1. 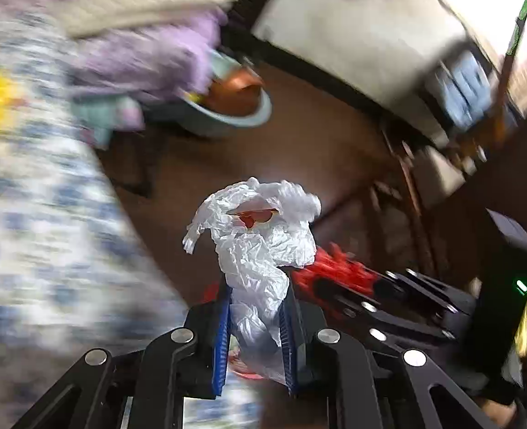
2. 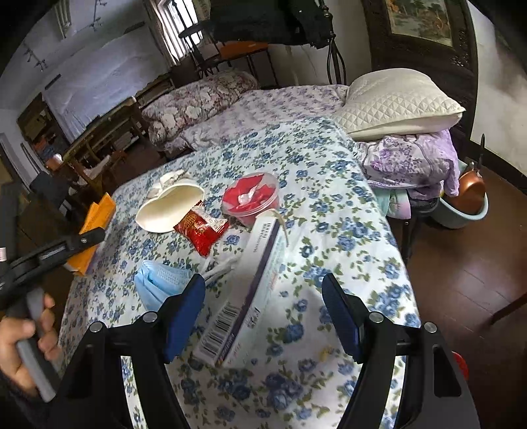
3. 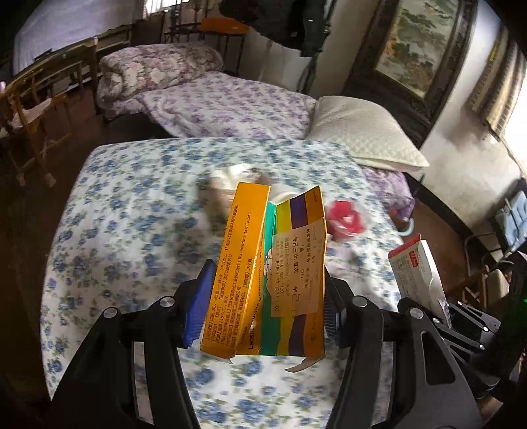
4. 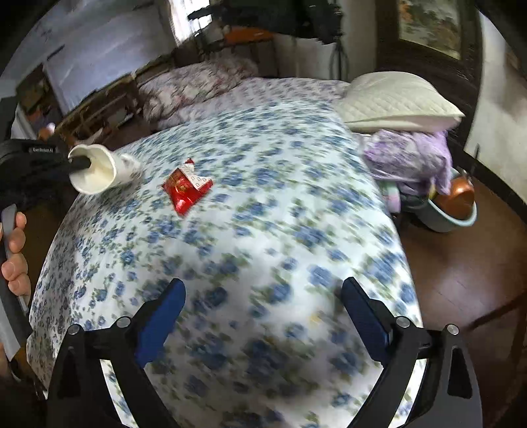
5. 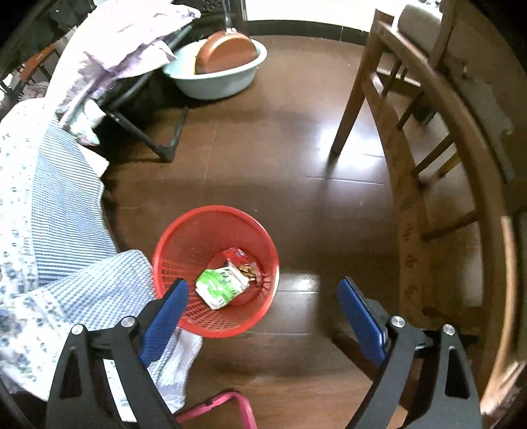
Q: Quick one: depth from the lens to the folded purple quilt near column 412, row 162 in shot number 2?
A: approximately 302 mm
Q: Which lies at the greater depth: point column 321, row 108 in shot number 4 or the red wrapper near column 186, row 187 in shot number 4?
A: point column 321, row 108 in shot number 4
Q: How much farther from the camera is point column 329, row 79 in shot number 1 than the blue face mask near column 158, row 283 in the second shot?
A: 1313 mm
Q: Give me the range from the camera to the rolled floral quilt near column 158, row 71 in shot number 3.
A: approximately 810 mm
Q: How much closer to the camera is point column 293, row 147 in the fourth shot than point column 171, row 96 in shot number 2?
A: 911 mm
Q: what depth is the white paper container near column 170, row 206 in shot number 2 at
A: approximately 216 mm
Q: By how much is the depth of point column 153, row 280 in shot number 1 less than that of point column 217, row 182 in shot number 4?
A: 45 mm
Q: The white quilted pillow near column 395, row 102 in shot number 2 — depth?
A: approximately 321 mm
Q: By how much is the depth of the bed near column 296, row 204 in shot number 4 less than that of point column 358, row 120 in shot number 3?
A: 469 mm
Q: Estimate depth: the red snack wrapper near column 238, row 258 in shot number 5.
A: approximately 425 mm
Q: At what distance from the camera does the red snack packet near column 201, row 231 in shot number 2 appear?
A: approximately 188 mm
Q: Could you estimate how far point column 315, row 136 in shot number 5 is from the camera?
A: approximately 575 mm
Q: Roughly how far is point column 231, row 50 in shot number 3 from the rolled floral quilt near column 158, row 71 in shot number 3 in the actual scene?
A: approximately 808 mm
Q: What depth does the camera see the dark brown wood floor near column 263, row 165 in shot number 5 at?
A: approximately 551 mm
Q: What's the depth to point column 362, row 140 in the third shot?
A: approximately 525 mm
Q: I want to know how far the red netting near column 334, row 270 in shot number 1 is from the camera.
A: approximately 216 mm
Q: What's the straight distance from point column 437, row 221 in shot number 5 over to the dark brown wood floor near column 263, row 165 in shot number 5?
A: approximately 465 mm
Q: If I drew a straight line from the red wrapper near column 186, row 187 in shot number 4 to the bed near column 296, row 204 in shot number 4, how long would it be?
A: approximately 102 mm
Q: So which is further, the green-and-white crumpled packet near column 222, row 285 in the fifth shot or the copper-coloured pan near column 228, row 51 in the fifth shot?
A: the copper-coloured pan
